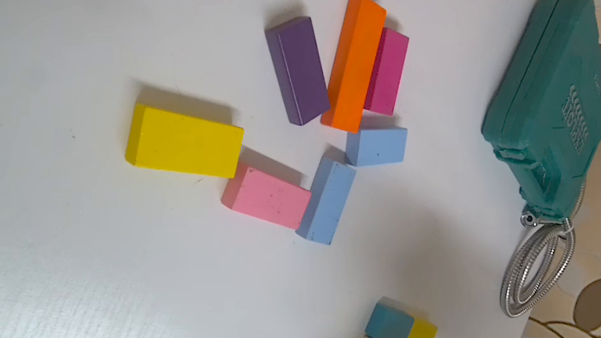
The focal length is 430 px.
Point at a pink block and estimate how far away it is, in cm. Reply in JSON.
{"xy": [257, 194], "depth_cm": 27.7}
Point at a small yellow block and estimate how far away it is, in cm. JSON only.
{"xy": [173, 141], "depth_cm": 22.9}
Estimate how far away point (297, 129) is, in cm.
30.2
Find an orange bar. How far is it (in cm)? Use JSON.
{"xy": [363, 14], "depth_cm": 30.1}
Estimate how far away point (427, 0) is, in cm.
36.5
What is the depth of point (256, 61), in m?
0.267
